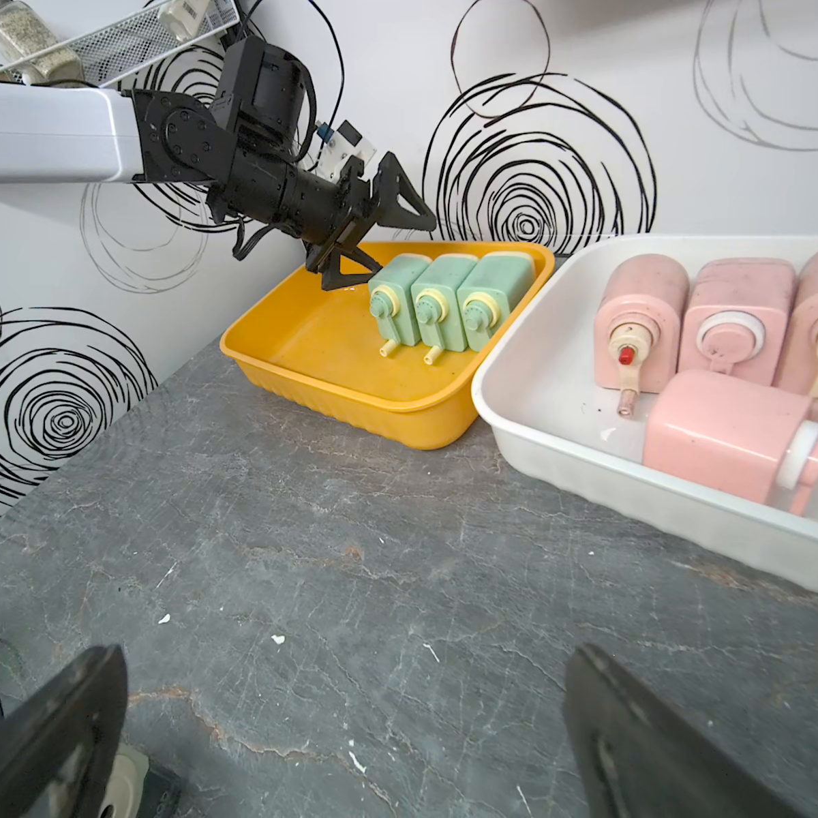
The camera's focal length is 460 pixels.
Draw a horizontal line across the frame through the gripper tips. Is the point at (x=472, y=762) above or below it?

below

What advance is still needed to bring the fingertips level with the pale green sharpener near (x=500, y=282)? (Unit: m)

0.368

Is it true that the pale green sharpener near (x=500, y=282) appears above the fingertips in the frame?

yes

